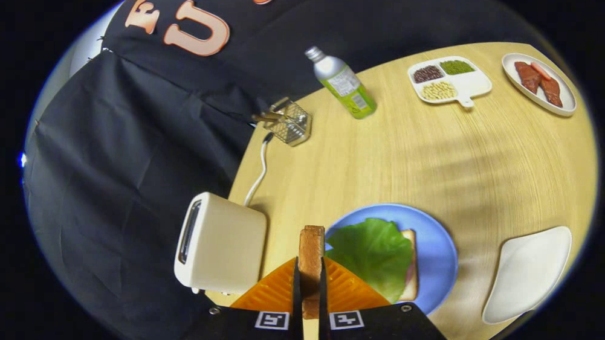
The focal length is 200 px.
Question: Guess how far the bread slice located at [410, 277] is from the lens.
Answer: about 177 mm

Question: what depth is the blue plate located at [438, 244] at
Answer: about 178 mm

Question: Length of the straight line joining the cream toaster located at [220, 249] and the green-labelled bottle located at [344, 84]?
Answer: about 418 mm

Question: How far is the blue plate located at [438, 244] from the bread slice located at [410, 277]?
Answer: about 57 mm

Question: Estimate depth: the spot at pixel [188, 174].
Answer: about 897 mm

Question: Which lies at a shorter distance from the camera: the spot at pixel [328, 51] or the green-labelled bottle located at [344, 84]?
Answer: the green-labelled bottle located at [344, 84]

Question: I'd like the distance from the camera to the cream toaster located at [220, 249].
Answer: about 316 mm

